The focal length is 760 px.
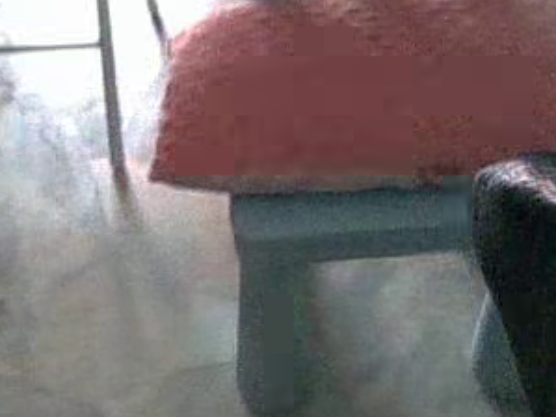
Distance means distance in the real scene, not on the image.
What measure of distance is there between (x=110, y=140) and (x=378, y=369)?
0.496 metres

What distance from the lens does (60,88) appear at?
3.950ft

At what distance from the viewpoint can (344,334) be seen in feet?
2.941

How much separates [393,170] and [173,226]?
0.458 meters

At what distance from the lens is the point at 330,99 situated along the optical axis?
2.079ft

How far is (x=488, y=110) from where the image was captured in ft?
2.028

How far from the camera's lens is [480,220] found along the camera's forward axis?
0.111 metres

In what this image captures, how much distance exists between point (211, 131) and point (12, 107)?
673 millimetres

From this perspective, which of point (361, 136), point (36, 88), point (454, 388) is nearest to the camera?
point (361, 136)

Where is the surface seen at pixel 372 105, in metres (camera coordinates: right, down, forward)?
(0.076, -0.085, 0.628)

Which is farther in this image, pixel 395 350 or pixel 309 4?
pixel 395 350

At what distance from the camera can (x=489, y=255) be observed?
10.4 centimetres

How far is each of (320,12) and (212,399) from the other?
0.433 m

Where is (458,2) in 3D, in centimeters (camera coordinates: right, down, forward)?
(16.2, -18.7, 69.8)

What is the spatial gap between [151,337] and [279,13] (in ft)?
1.359

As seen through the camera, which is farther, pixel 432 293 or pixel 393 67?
pixel 432 293

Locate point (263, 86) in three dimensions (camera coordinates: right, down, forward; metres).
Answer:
(-0.013, -0.104, 0.645)

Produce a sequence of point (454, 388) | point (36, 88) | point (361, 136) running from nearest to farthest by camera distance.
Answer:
point (361, 136)
point (454, 388)
point (36, 88)

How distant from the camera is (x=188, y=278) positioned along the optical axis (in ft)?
3.113

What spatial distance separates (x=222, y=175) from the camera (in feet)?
2.033

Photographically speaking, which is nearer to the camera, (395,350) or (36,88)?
(395,350)

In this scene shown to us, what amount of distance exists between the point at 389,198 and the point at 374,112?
70mm

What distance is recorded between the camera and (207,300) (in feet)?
3.039
